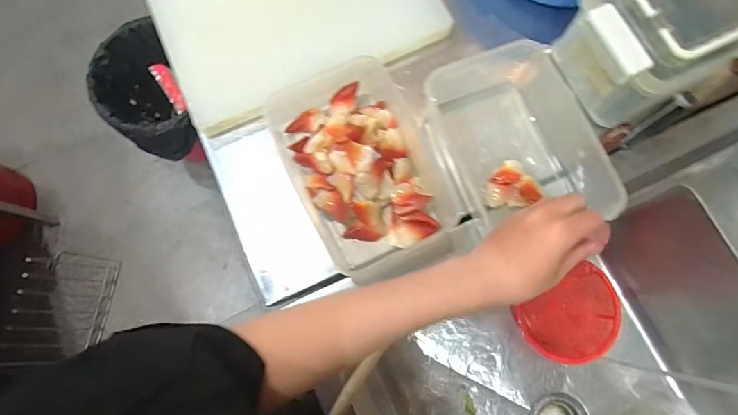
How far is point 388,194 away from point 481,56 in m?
0.219

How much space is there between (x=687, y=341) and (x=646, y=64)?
1.812 ft

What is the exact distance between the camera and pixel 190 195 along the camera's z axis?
1.463m

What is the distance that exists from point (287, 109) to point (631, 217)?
673 mm

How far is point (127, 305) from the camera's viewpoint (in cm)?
144.8

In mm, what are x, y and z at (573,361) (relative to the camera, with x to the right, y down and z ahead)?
(388, 293, 781)

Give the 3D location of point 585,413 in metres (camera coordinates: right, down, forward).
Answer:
(0.419, 0.399, 0.794)

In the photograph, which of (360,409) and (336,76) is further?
(336,76)

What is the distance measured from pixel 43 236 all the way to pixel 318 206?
4.510 ft

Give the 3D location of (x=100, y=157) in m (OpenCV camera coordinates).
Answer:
(-0.945, -0.177, 1.447)

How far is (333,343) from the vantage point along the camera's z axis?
0.332m

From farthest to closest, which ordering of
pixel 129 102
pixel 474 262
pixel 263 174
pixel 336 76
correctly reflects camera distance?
pixel 129 102
pixel 263 174
pixel 336 76
pixel 474 262

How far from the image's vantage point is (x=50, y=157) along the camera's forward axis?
142.7cm

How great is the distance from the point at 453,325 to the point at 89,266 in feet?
4.259

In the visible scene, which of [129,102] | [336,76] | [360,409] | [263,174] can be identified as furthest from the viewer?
[129,102]

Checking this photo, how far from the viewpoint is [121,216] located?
146.4 centimetres

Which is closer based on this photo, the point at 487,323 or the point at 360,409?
the point at 360,409

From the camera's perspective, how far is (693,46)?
1.567 ft

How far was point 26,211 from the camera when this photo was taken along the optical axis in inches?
51.71

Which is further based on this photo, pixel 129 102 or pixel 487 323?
pixel 129 102

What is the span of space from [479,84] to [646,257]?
0.497 metres

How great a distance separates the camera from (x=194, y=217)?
1462 mm

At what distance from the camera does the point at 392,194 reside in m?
0.548
